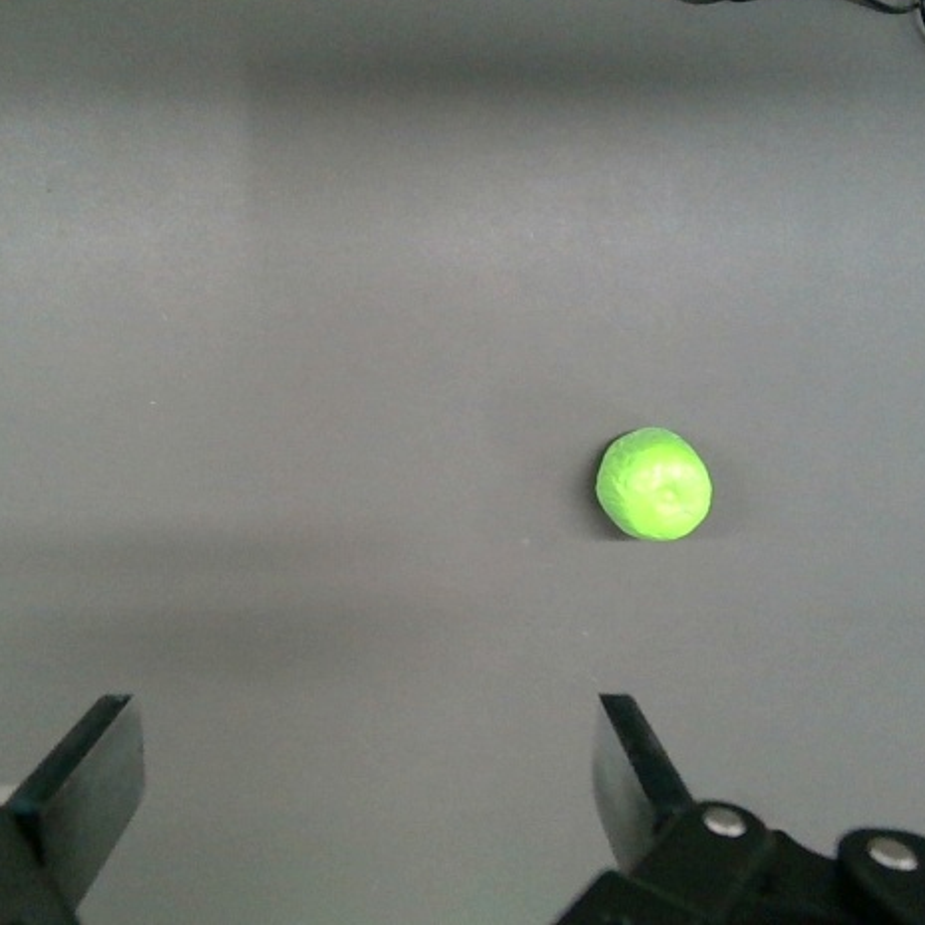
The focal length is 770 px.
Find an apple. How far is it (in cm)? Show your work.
Position in the image: (653, 484)
Endpoints: (610, 443), (695, 527)
Apparent size = √((695 - 610)² + (527 - 443)²) = 120 px
True size ≈ 7.9 cm
Depth = focal length · true size / apparent size = 770 · 7.9 / 120 = 50.7 cm
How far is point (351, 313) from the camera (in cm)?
54.7
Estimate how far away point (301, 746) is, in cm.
59.8
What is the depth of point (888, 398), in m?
0.549
